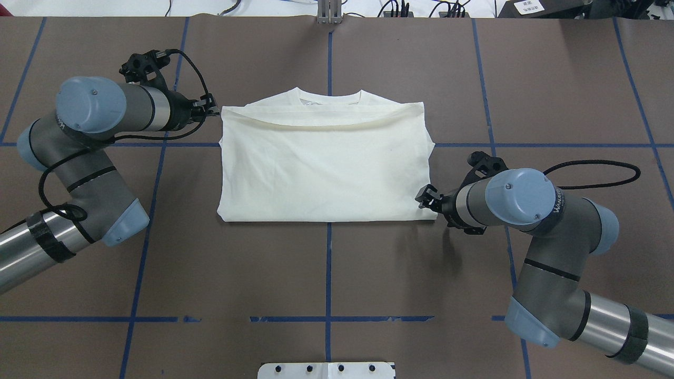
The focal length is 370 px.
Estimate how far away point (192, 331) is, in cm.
74.3
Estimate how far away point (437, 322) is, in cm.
75.9
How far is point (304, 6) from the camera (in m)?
1.203
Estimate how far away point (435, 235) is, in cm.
82.5
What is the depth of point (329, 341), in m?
0.742
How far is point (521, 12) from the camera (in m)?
1.086
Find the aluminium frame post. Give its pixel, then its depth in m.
(329, 11), 0.991 m
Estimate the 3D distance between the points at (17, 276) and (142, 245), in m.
0.295
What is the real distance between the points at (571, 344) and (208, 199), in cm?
83.2
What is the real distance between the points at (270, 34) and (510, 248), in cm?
82.7
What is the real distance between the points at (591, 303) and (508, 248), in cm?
31.5
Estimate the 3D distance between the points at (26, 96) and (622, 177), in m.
1.482
